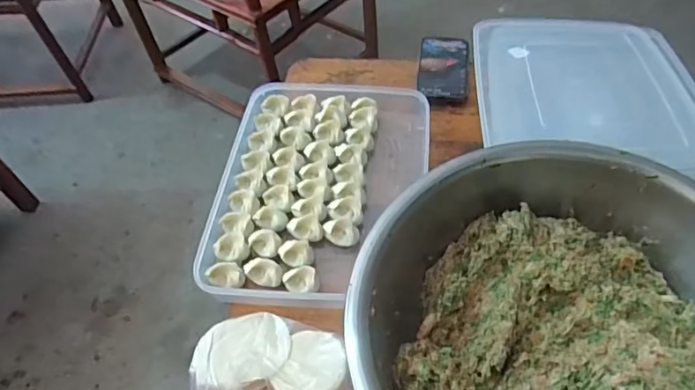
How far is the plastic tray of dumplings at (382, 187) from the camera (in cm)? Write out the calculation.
Edge pixels: (222, 173), (427, 171)
True size ≈ 27.1 cm
Size in the image = √((427 − 222)² + (173 − 171)²) = 205 px
Focal length ≈ 510 px
Depth = focal length × true size ÷ size in the image = 510 × 27.1 ÷ 205 = 67.4 cm
